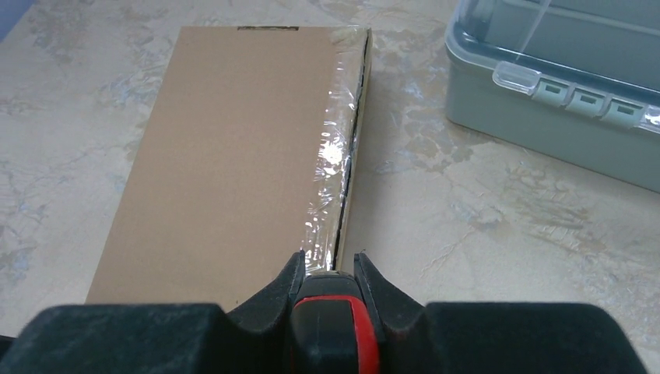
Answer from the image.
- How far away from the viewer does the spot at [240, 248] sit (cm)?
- around 24.9 centimeters
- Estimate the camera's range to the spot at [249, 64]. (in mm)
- around 299 millimeters
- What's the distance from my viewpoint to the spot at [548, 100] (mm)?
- around 202 millimeters
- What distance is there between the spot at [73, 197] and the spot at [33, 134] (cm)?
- around 10.8 centimeters
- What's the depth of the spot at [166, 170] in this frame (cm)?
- around 27.8 centimeters
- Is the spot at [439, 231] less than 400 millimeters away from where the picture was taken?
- yes
